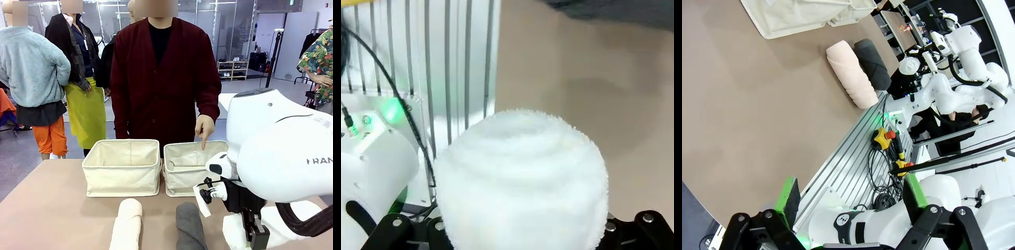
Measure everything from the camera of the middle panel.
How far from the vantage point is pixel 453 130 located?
0.455m

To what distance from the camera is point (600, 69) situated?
0.233m

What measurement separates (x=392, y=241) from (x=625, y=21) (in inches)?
6.71

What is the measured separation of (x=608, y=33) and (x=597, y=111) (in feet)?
0.240

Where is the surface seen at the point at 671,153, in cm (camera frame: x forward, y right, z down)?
(27.0, 17.6, 3.1)

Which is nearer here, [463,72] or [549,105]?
[549,105]

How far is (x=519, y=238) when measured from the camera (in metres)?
0.081

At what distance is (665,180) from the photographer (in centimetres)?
28.9

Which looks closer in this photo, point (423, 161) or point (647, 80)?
point (647, 80)

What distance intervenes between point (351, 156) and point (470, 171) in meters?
0.375

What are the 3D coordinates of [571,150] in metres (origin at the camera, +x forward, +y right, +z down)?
(0.096, 0.022, 0.009)

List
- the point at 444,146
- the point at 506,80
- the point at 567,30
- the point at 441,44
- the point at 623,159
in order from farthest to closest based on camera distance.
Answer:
1. the point at 444,146
2. the point at 441,44
3. the point at 623,159
4. the point at 506,80
5. the point at 567,30

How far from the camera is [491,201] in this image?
83mm

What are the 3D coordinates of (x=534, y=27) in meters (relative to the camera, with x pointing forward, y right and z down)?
(0.221, 0.022, -0.080)

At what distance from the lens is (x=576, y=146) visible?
98 mm

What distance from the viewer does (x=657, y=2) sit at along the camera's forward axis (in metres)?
0.140

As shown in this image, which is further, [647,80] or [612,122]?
[612,122]

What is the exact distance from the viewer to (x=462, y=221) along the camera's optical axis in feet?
0.284

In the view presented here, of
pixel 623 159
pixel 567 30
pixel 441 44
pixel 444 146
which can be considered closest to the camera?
pixel 567 30

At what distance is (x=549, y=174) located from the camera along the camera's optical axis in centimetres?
8.8

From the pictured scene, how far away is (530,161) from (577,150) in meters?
0.018

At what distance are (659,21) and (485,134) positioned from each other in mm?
133

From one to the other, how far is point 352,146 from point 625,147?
1.268ft
